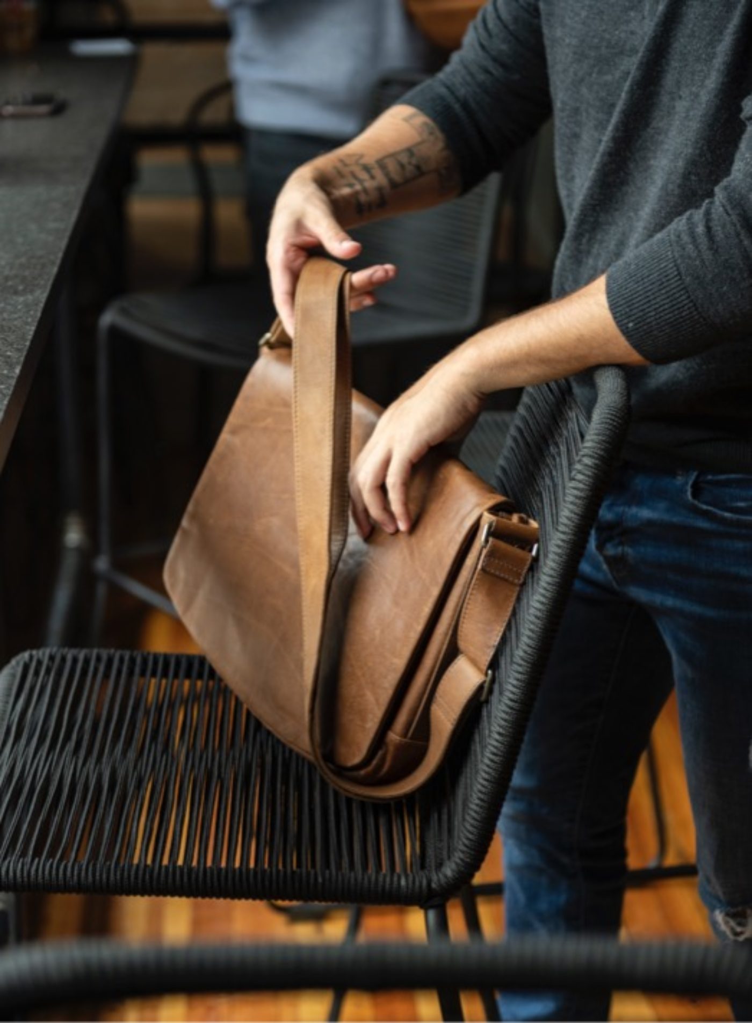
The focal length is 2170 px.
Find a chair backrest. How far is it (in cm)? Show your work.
Pixel: (566, 517)
Edges: (447, 890), (599, 370)
Span in the image = sqrt((599 - 447)^2 + (890 - 370)^2) = 542 px
Actual span: about 42.6 cm
Distance from the camera = focal length * actual span / span in the image = 2170 * 42.6 / 542 = 170.6 cm
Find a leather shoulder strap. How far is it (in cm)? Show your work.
Pixel: (322, 446)
Edges: (317, 757), (325, 262)
Span in the image = sqrt((325 - 317)^2 + (757 - 262)^2) = 495 px
Actual span: about 40.5 cm
Distance from the camera = focal length * actual span / span in the image = 2170 * 40.5 / 495 = 177.5 cm
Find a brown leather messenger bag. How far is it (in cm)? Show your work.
Pixel: (329, 585)
Edges: (308, 262), (410, 790)
Span in the image = sqrt((410 - 308)^2 + (790 - 262)^2) = 538 px
Actual span: about 44.2 cm
Distance from the camera = focal length * actual span / span in the image = 2170 * 44.2 / 538 = 178.3 cm
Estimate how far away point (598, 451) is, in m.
1.615
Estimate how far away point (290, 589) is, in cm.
186.5
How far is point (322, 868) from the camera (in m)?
1.761
